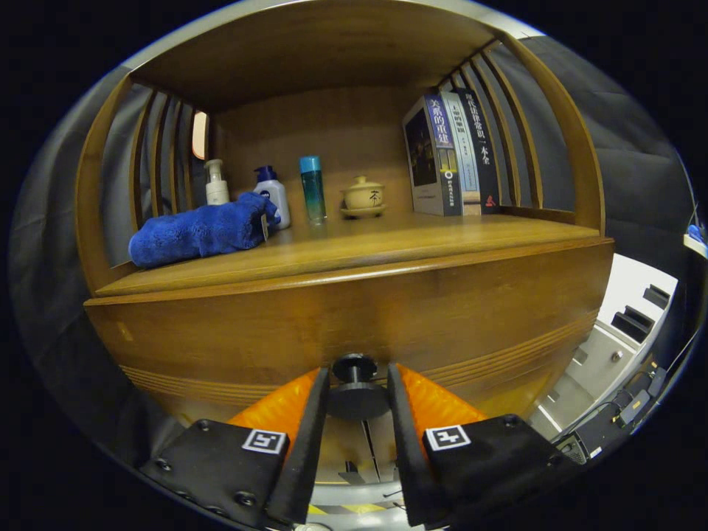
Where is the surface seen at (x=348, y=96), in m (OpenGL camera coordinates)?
(-0.015, 0.452, -0.425)

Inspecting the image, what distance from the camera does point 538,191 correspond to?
244 millimetres

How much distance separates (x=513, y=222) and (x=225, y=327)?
0.306m

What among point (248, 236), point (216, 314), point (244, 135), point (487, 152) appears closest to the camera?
point (216, 314)

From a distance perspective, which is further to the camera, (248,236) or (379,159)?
(379,159)

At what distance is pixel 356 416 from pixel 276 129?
58.1 cm

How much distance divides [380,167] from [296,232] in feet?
0.901

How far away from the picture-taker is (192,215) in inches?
8.37

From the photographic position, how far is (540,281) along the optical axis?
0.148 metres

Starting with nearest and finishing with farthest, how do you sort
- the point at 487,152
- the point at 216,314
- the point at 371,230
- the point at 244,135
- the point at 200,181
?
the point at 216,314 < the point at 371,230 < the point at 487,152 < the point at 200,181 < the point at 244,135

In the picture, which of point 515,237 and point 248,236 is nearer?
point 515,237

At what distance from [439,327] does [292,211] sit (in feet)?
1.425

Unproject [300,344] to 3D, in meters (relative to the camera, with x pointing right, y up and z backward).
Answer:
(-0.035, -0.058, -0.145)

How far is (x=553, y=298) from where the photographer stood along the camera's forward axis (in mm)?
154

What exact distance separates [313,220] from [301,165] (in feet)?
0.405

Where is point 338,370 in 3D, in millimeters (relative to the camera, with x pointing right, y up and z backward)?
(-10, -76, -140)

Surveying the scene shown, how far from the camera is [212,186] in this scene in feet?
1.274

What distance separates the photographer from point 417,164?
1.372ft

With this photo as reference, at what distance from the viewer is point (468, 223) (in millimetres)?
252

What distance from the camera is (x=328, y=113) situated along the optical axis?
0.437 m

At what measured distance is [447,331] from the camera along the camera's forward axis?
152mm

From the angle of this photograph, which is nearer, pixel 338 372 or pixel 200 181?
pixel 338 372

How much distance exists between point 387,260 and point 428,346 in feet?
0.247
